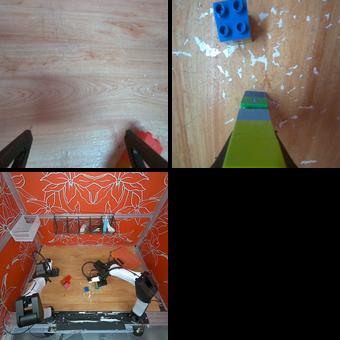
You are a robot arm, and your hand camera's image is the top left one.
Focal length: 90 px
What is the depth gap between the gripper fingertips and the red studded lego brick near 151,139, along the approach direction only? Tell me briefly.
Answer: 3.9cm or so.
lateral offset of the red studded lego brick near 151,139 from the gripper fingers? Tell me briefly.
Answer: Should be 12.6cm to the right.
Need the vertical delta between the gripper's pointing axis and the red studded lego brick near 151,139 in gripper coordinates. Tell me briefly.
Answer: 6.8cm down in the tool frame.
